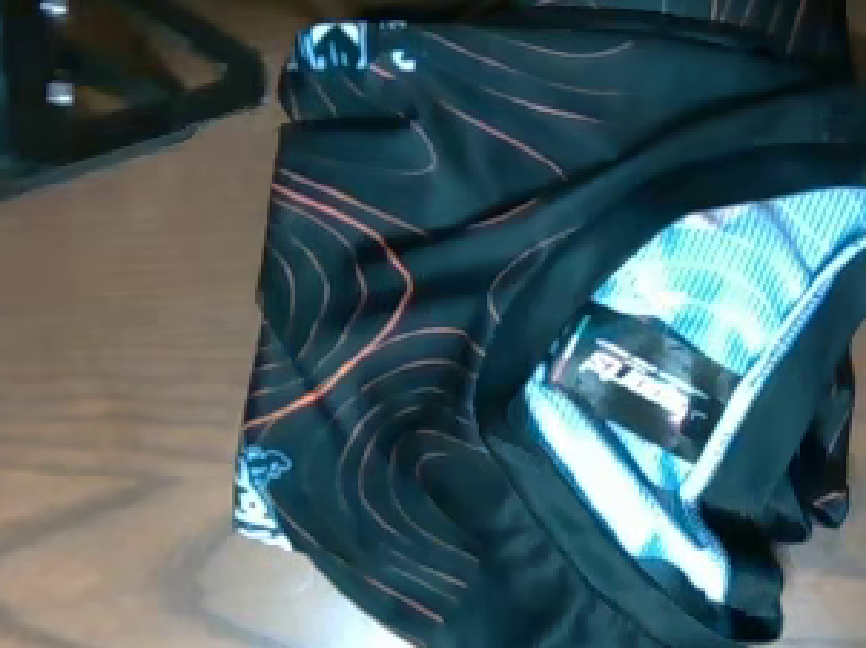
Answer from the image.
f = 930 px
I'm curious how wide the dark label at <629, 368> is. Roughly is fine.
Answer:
roughly 3 cm
